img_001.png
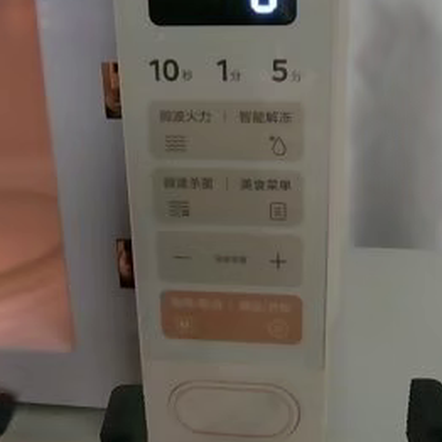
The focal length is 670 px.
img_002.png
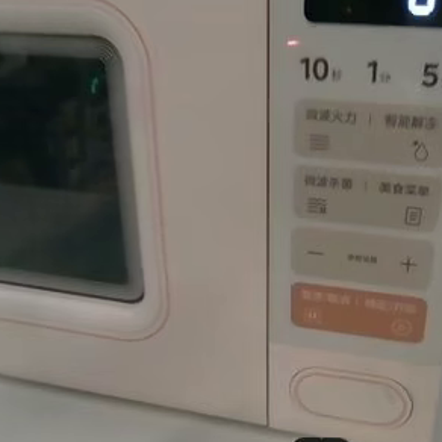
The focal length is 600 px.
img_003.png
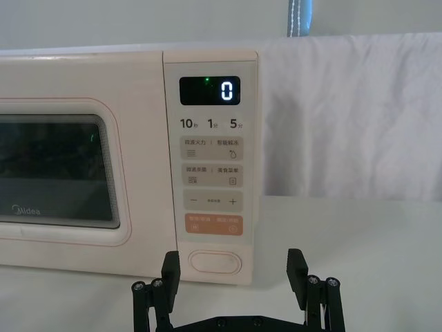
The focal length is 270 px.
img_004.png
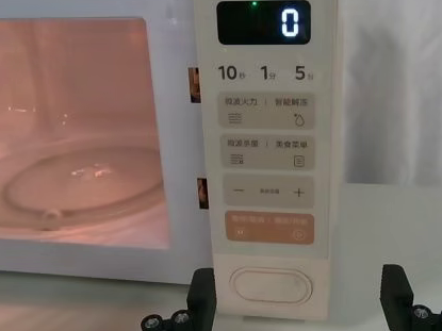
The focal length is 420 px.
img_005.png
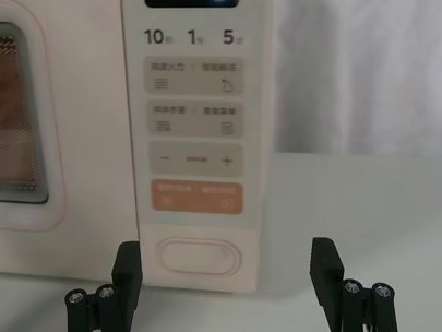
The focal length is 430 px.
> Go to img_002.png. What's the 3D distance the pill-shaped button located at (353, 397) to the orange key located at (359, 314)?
4.6 cm
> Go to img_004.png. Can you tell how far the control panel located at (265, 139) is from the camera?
26.0 cm
